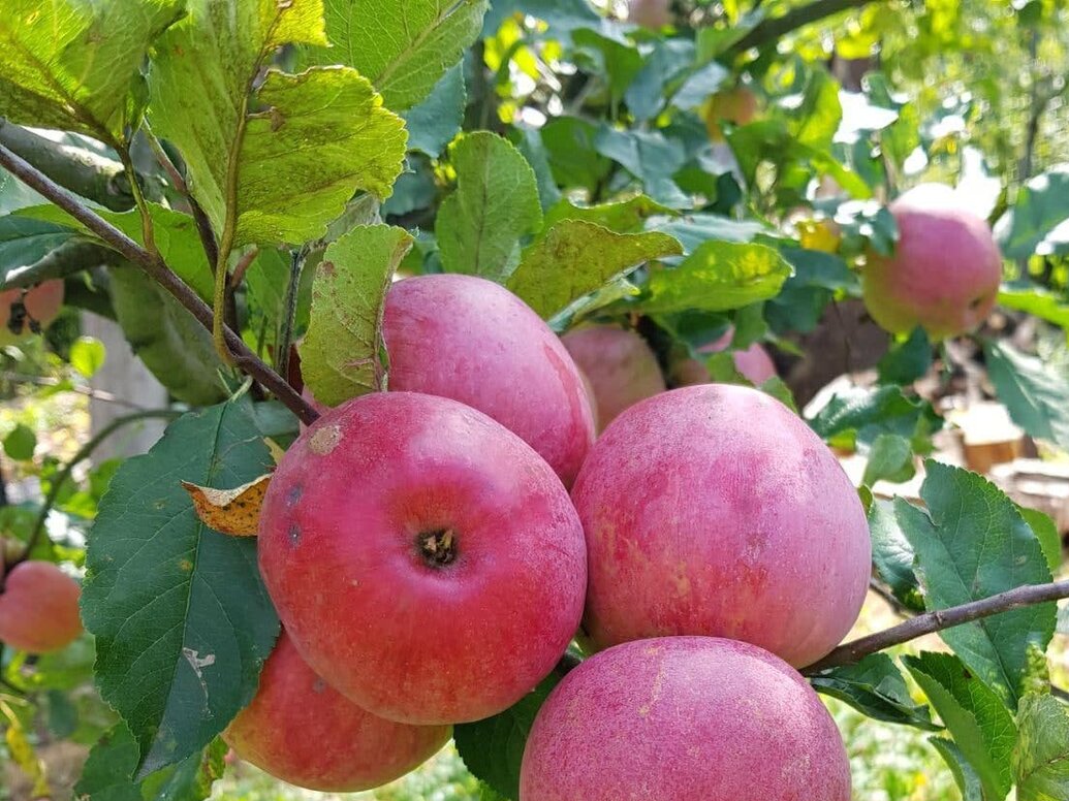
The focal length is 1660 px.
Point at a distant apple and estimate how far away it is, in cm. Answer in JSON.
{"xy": [935, 267], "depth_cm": 73.9}
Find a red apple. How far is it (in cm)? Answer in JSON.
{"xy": [421, 558], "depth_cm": 37.9}
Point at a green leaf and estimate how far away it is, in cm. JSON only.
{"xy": [179, 590], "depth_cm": 40.3}
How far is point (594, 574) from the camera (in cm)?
41.6
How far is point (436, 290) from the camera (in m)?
0.423
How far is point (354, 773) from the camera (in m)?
0.441
